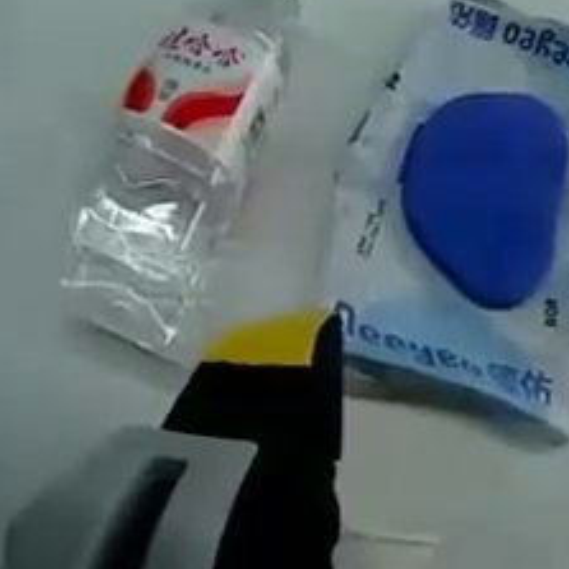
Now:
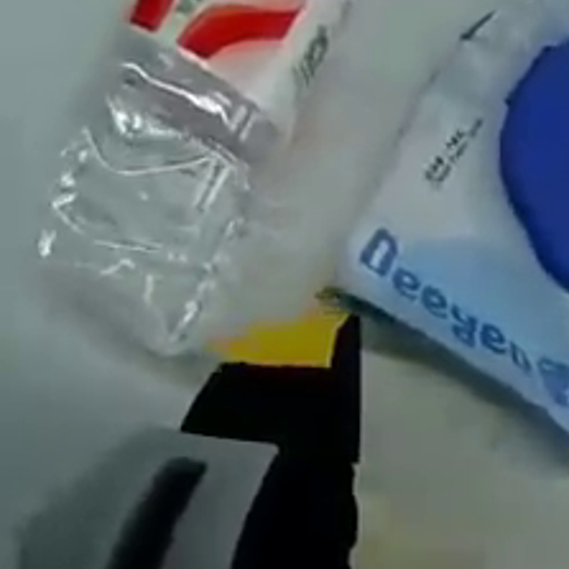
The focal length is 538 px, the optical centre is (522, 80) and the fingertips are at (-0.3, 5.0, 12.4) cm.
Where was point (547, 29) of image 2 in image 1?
[417, 110]
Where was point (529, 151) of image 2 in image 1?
[429, 200]
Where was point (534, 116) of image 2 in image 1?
[428, 174]
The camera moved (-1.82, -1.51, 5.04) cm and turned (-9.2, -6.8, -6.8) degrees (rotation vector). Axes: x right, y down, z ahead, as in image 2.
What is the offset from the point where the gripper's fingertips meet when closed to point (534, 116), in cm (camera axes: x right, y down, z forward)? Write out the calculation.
Match in image 1: (428, 174)
Lens distortion: small
Corrected for the turn = (428, 174) rotated by (9.2, 6.8, 6.8) degrees = (488, 78)
Parallax in x = 488 − 534 = -46 px
Pixels from centre = 488 − 522 = -34 px
Depth = (focal length × move right − pixels from centre × move ahead) / parallax = (538 × (-1.82) − (-34) × 5.04) / (-46) = (-979.16 − (-171.36)) / (-46) = -807.8 / (-46) = 17.6 cm
Right of the camera = (x − centre x) × depth / focal length = (534 − 522) × 17.6 / 538 = 0.4 cm
Down from the camera = (y − centre y) × depth / focal length = (116 − 80) × 17.6 / 538 = 1.2 cm
Offset = (right, down, depth) − fingertips = (0.4, 1.2, 17.6) − (-0.3, 5.0, 12.4) = (0.7, -3.8, 5.2) cm
Between the fingers? no
